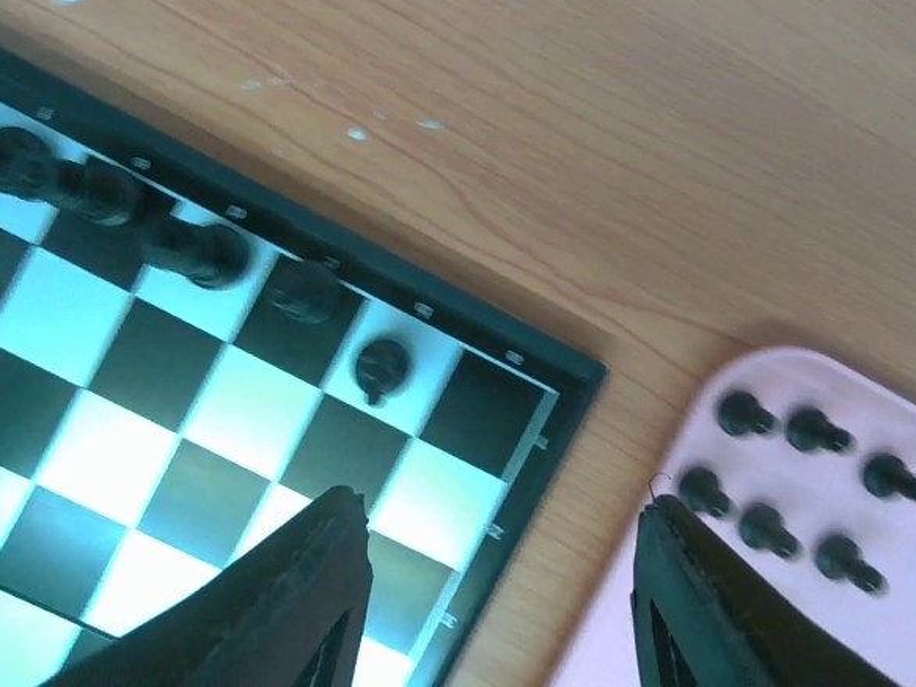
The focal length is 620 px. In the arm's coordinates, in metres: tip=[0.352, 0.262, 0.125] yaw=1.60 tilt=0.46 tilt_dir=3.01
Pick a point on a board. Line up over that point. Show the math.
Board: pixel (157, 404)
Where the gripper would land: (486, 420)
Offset right in the image ~ -0.099 m
Offset up in the image ~ 0.006 m
Image right, in the arm's axes = (cos(yaw), sin(yaw)) = (cos(1.60), sin(1.60)) = (-0.029, 1.000)
Image up, in the arm's axes = (-sin(yaw), cos(yaw)) = (-1.000, -0.029)
Move = offset right * image right + offset up * image up = -0.099 * (-0.029, 1.000) + 0.006 * (-1.000, -0.029) = (-0.003, -0.099) m
Target = tip + move = (0.352, 0.262) + (-0.003, -0.099) = (0.349, 0.163) m
Distance to move = sqrt((-0.003)**2 + (-0.099)**2) = 0.099 m
Lined up before the move (within 0.02 m)? 0.099 >= 0.02, so no
